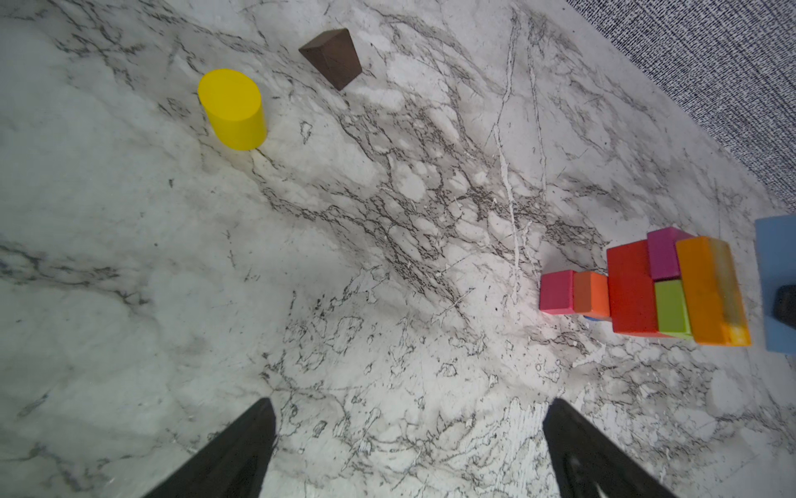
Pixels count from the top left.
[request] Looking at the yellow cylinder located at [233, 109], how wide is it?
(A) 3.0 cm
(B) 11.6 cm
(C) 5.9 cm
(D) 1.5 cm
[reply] A
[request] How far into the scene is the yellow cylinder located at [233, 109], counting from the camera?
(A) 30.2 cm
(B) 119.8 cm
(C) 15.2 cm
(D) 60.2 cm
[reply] C
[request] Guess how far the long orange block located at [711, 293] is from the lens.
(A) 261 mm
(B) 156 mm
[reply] B
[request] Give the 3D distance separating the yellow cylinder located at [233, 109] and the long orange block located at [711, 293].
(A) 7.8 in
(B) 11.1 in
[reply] B
